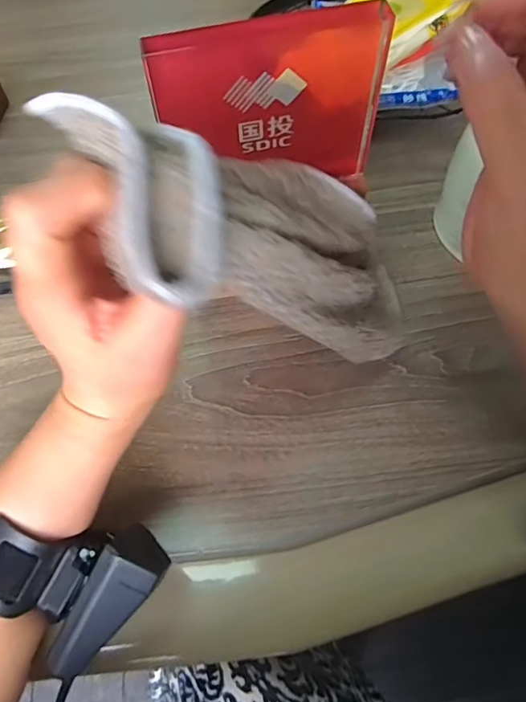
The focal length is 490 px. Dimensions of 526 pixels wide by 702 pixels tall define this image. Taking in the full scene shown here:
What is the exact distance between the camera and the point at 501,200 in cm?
20.4

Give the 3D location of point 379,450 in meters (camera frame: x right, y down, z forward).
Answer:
(0.070, 0.059, 0.316)

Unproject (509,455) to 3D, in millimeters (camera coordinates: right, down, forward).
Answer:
(145, 60, 313)

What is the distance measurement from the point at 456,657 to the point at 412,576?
792 millimetres

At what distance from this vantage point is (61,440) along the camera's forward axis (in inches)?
8.97

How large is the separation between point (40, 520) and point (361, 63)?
0.275 metres

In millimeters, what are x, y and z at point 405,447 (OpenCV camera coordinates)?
(86, 57, 317)

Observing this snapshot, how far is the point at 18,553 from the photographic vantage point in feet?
0.732

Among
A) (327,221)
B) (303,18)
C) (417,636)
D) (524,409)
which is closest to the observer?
(303,18)

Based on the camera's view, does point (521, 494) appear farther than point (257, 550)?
Yes

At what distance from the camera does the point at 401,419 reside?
0.326 m

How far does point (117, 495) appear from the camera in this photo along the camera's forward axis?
28.4 centimetres

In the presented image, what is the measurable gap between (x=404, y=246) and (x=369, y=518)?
21.4 cm

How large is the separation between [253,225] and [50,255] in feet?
0.281

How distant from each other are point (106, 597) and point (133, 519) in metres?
0.049

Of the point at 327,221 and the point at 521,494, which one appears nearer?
the point at 327,221

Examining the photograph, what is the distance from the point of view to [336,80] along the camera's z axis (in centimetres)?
25.0

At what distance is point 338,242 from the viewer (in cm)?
27.5

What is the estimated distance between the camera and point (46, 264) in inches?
6.17

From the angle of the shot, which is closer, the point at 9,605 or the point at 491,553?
the point at 9,605

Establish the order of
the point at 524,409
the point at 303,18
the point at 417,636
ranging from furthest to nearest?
the point at 417,636 > the point at 524,409 > the point at 303,18

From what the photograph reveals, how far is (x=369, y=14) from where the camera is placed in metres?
0.227

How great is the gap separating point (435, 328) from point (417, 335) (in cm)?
1.5
